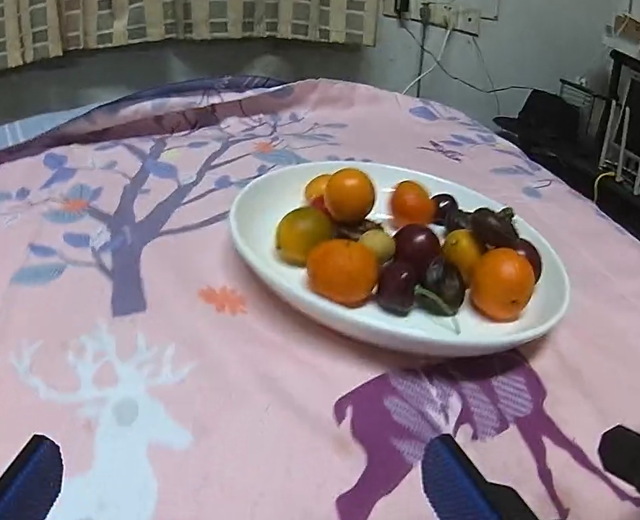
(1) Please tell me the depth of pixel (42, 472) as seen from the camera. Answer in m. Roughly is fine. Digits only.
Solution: 0.08
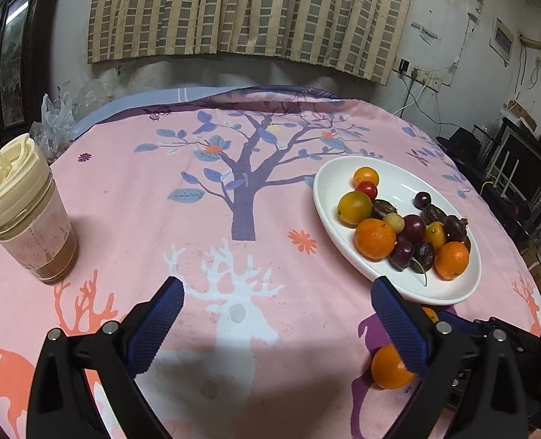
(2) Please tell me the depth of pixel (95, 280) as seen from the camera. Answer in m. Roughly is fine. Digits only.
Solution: 0.16
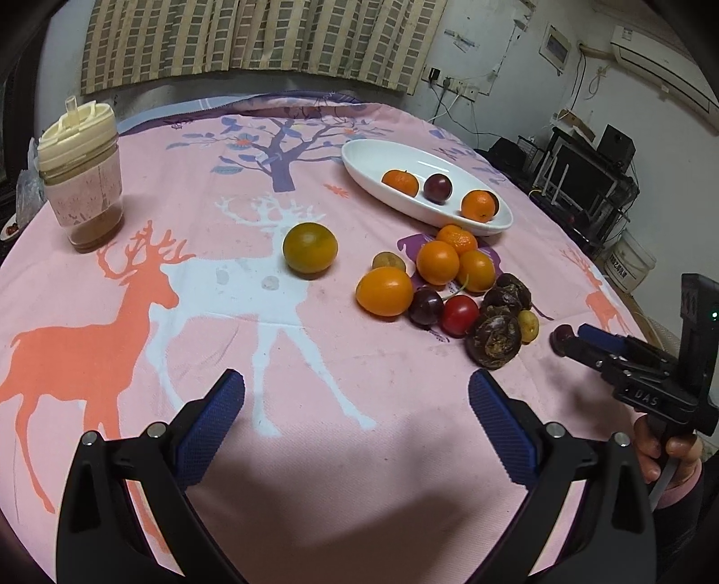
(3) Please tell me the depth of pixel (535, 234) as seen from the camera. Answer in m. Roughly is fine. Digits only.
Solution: 0.40
